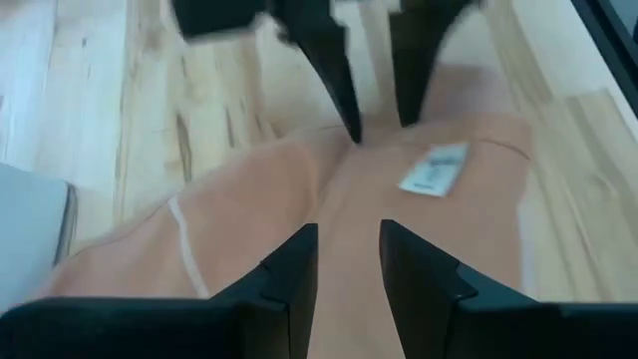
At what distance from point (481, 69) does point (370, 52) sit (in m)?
0.08

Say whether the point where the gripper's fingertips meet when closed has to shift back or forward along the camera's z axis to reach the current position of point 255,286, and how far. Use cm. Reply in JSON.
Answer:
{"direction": "back", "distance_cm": 4.7}

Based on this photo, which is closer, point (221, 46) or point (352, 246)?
point (352, 246)

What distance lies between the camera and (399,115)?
0.20 m

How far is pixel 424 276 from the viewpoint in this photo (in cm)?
7.3

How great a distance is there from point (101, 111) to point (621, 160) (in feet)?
1.28

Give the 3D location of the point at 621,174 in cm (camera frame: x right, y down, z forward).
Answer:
(17.2, -0.5, 18.3)

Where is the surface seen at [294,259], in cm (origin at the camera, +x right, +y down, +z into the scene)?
(-0.6, 1.8, 7.6)

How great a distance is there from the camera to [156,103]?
0.904 feet

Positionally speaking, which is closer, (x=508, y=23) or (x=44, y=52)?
(x=508, y=23)

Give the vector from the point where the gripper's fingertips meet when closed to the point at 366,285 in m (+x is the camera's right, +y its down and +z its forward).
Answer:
(0.017, 0.044, 0.085)

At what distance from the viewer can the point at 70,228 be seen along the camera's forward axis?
25.5cm

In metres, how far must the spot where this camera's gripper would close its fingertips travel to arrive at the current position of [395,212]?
0.10

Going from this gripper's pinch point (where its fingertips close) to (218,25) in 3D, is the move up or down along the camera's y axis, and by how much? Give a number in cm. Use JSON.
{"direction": "up", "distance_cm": 8.6}

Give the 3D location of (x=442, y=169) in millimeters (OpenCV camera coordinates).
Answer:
(76, -8, 205)

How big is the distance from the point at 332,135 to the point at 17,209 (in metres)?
0.23

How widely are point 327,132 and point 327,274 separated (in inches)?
3.87

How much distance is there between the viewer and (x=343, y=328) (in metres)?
0.19

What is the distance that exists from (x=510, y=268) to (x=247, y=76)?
230 mm

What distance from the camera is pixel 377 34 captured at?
0.813 ft

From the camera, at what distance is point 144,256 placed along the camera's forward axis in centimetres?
22.9

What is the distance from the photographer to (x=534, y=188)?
19.0 centimetres

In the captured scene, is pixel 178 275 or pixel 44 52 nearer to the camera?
pixel 178 275

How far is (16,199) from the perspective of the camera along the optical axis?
226mm

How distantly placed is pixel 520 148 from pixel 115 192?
297 millimetres
